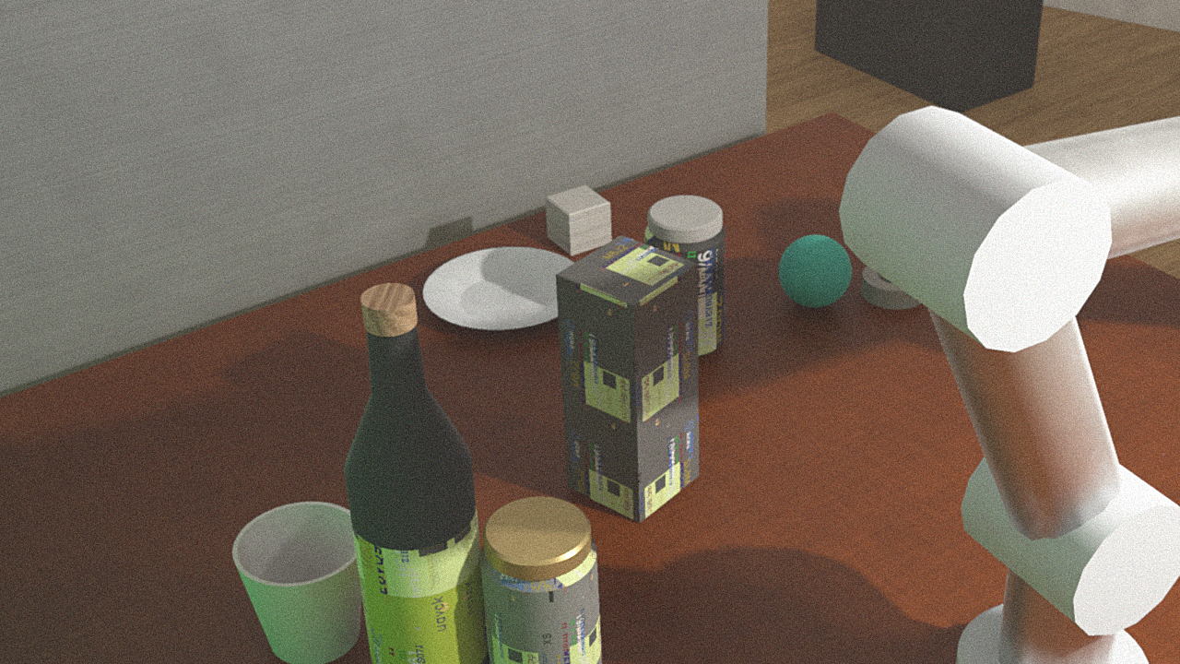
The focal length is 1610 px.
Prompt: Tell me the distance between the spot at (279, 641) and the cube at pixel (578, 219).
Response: roughly 58.8cm

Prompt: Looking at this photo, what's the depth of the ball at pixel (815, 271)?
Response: roughly 140.7cm

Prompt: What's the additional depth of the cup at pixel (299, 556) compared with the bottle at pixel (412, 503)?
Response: roughly 18.5cm

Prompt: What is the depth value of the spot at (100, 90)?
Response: roughly 144.7cm

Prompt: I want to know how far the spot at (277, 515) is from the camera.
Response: roughly 109.6cm

